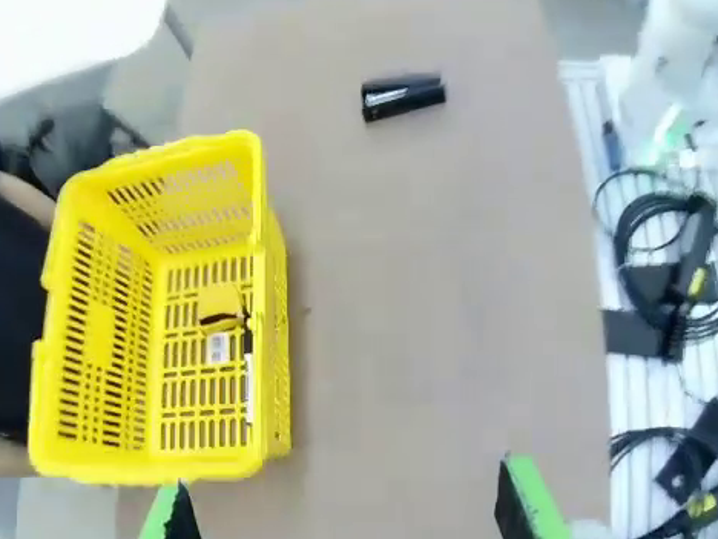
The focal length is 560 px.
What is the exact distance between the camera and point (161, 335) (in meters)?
0.701

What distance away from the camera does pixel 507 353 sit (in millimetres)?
615

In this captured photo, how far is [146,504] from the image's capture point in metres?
0.619

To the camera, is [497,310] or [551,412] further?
[497,310]

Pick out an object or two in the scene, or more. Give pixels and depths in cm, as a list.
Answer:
- basket [166,314]: 71.1 cm

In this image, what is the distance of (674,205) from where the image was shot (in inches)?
30.88

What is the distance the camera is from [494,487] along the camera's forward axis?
55.9cm

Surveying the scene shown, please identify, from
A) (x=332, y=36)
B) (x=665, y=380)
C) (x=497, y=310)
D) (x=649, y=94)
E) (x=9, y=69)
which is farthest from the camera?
(x=9, y=69)

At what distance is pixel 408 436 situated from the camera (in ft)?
1.970

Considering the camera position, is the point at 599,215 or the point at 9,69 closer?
the point at 599,215

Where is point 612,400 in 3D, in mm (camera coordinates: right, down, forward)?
(357, 174, 704)

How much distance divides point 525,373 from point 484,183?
0.818 ft

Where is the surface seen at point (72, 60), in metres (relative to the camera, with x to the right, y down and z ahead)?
(-0.593, -0.455, 1.011)

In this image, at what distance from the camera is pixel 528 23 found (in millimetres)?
790

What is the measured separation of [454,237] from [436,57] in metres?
0.302

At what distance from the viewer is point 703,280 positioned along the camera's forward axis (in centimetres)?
69.6

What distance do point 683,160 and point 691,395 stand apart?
1.236 feet

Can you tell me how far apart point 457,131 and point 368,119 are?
12.5 centimetres
